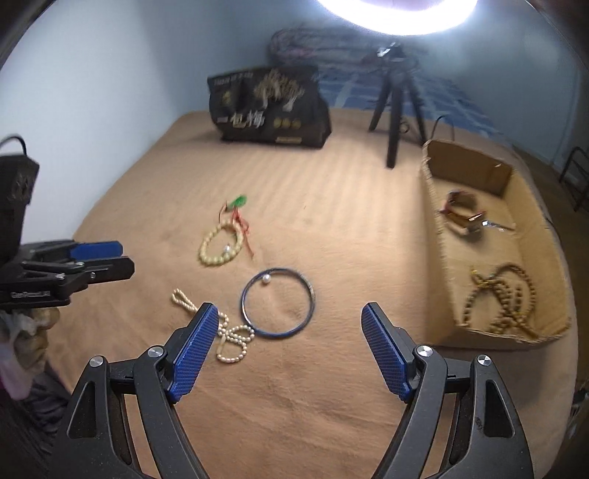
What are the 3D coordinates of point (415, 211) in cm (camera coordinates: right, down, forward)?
(15.5, -4.1, 24.9)

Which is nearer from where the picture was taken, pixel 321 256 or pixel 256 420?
pixel 256 420

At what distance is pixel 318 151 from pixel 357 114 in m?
0.20

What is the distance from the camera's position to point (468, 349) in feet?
0.47

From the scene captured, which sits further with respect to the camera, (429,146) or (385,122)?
(385,122)

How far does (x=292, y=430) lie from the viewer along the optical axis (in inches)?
5.36

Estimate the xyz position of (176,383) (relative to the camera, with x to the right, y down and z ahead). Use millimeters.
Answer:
(-39, 48, 60)

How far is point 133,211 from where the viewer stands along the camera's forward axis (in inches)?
13.27

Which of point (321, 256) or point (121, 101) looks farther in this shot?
point (121, 101)

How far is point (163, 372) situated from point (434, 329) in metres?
0.18

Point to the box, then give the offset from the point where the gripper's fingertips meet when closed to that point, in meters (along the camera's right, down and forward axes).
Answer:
[468, 220], offset (0.202, -0.064, 0.070)

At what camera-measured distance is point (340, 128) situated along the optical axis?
40.4cm

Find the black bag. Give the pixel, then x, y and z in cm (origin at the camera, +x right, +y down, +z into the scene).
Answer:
(272, 107), at (-3.0, -23.6, 33.7)

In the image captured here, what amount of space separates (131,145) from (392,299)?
66.1 centimetres

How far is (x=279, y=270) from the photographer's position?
226 millimetres

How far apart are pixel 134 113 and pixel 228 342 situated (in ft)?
2.00

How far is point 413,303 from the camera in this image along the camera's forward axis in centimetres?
18.4

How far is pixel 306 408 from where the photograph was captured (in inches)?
5.78

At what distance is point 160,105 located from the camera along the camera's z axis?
486 millimetres
